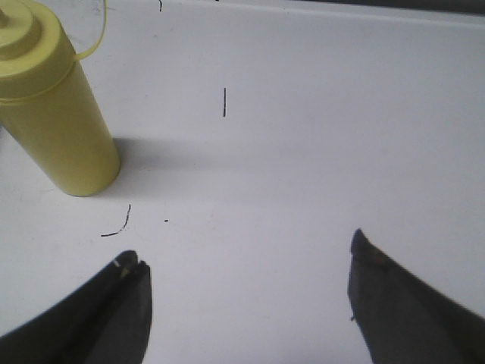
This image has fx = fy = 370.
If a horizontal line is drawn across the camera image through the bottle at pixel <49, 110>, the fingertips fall below it.
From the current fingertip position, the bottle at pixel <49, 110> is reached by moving 120 mm left, 26 mm up and 130 mm forward.
